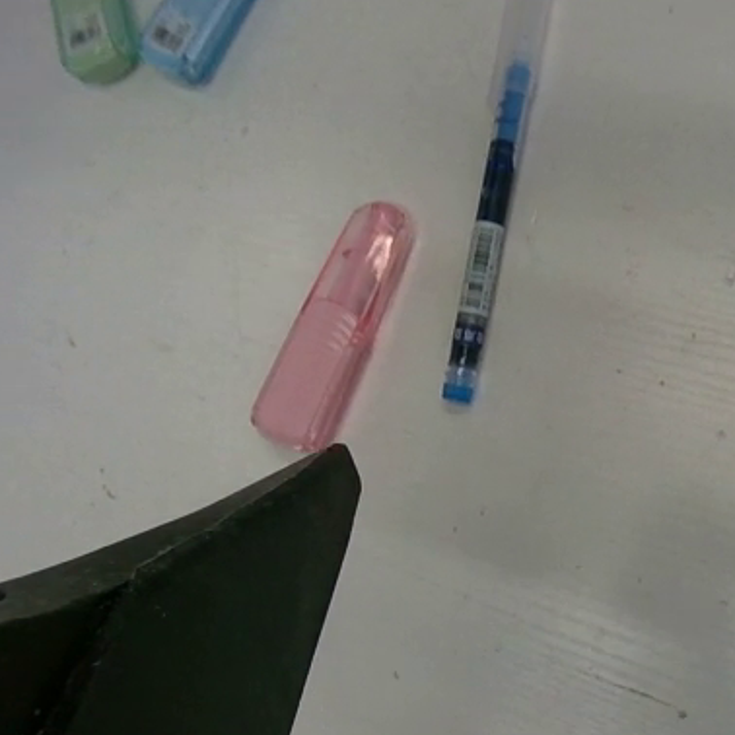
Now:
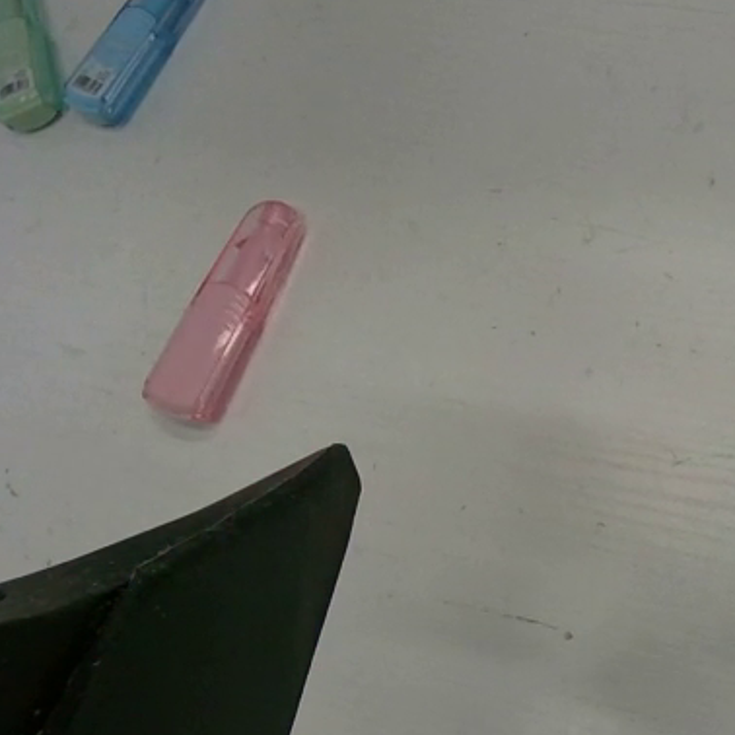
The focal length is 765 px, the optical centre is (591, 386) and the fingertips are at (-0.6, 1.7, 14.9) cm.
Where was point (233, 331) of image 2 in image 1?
[342, 355]
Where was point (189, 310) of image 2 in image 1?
[294, 328]
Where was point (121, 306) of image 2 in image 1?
[215, 303]
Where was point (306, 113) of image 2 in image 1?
[413, 89]
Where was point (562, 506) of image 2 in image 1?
[684, 579]
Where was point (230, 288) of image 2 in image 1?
[337, 307]
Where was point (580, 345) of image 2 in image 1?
[714, 402]
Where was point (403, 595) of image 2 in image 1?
[511, 653]
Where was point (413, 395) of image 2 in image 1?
[528, 438]
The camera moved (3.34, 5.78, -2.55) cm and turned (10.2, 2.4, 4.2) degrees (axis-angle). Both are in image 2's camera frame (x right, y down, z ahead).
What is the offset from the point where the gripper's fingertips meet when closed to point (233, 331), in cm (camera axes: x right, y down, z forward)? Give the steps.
In image 1: (342, 355)
Lens distortion: small
Corrected for the turn = (342, 355) rotated by (-10.2, -2.4, -4.2) degrees = (306, 512)
Disparity in y = 512 − 331 = 181 px
Pixels from centre = 512 − 386 = 126 px
Depth = (focal length × move down − pixels from centre × move ahead) / disparity = (765 × 5.78 − 126 × (-2.55)) / 181 = (4421.7 − (-321.3)) / 181 = 4743 / 181 = 26.2 cm
Right of the camera = (x − centre x) × depth / focal length = (233 − 591) × 26.2 / 765 = -12.3 cm
Down from the camera = (y − centre y) × depth / focal length = (331 − 386) × 26.2 / 765 = -1.9 cm
From the fingertips = (right, down, depth) − fingertips = (-12.3, -1.9, 26.2) − (-0.6, 1.7, 14.9) = (-11.7, -3.6, 11.3) cm
Between the fingers? no
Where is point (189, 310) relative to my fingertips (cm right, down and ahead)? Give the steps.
In image 1: (294, 328)
Lens distortion: small
Corrected for the turn = (294, 328) rotated by (-10.2, -2.4, -4.2) degrees = (256, 488)
Disparity in y = 488 − 310 = 178 px
Pixels from centre = 488 − 386 = 102 px
Depth = (focal length × move down − pixels from centre × move ahead) / disparity = (765 × 5.78 − 102 × (-2.55)) / 178 = (4421.7 − (-260.1)) / 178 = 4681.8 / 178 = 26.3 cm
Right of the camera ≈ -14.0 cm
Down from the camera ≈ -2.7 cm
From the fingertips = (right, down, depth) − fingertips = (-14.0, -2.7, 26.3) − (-0.6, 1.7, 14.9) = (-13.4, -4.4, 11.4) cm
Between the fingers? no
